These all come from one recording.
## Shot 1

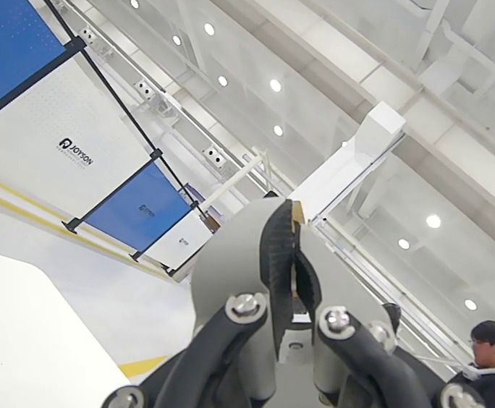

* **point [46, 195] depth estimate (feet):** 10.0
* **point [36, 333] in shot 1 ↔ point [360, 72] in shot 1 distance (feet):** 18.9
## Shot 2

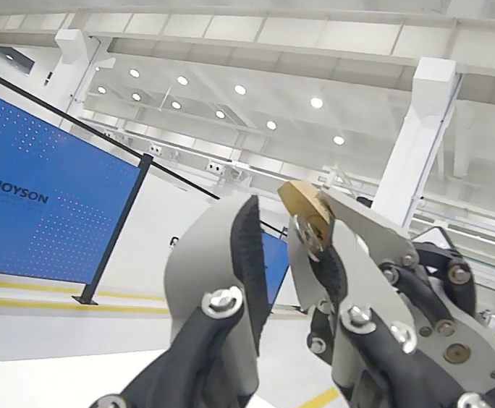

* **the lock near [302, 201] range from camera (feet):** 0.5
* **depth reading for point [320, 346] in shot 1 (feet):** 0.3
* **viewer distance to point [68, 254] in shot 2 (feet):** 7.7
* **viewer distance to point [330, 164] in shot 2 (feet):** 23.1
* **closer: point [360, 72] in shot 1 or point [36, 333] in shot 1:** point [36, 333] in shot 1
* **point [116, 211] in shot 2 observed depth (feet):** 8.3
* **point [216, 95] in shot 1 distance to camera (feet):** 25.3
